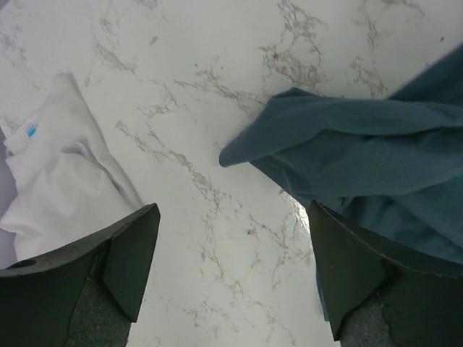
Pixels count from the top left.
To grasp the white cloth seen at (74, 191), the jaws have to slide left.
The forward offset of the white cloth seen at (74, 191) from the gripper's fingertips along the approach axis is 5.2 inches.
